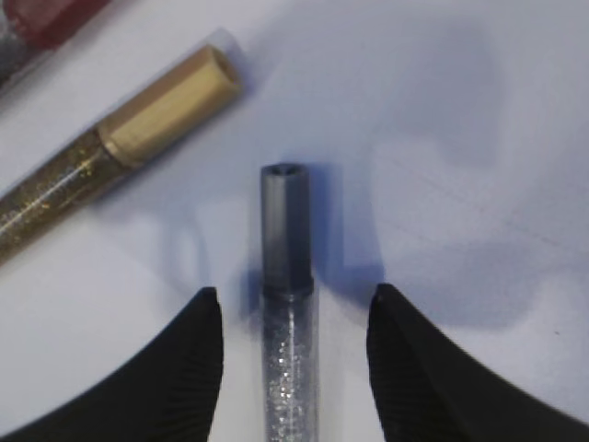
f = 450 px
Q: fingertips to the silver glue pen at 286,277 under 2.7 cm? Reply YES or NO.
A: YES
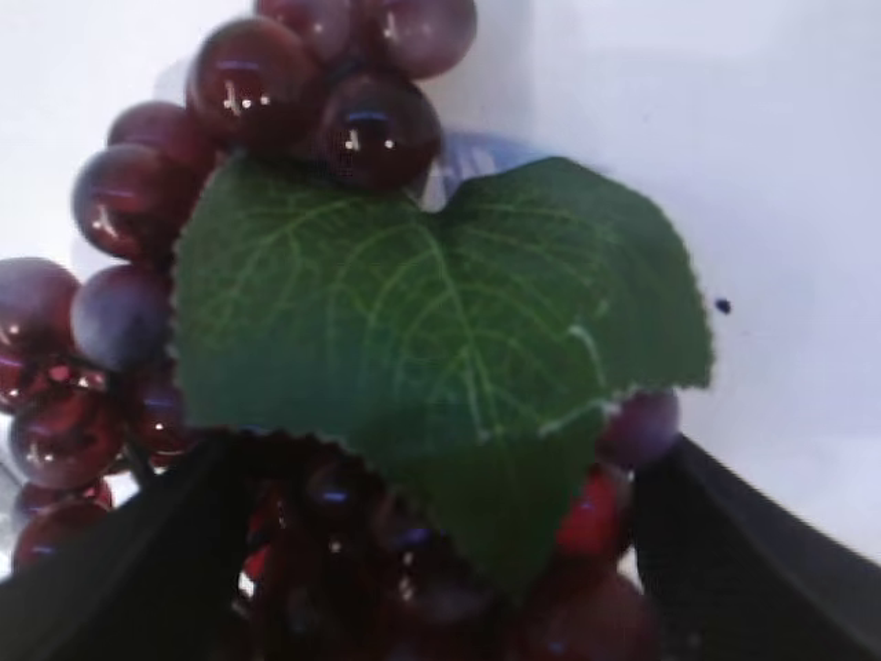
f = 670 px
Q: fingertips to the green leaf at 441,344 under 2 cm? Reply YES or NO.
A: NO
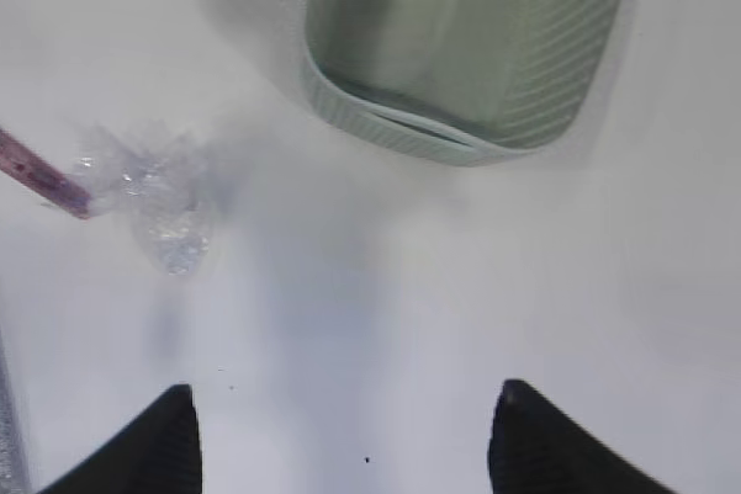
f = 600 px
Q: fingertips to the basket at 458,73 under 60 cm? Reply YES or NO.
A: YES
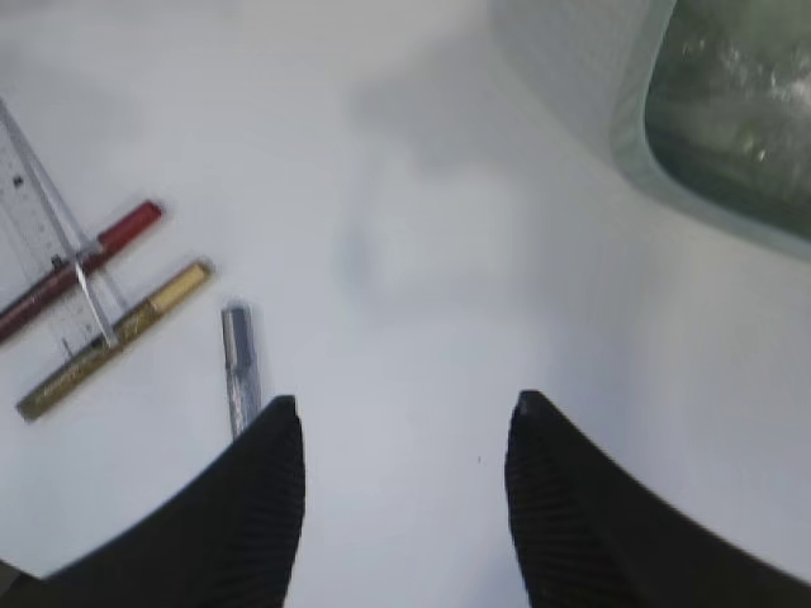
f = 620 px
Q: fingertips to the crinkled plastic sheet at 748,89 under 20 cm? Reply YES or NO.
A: NO
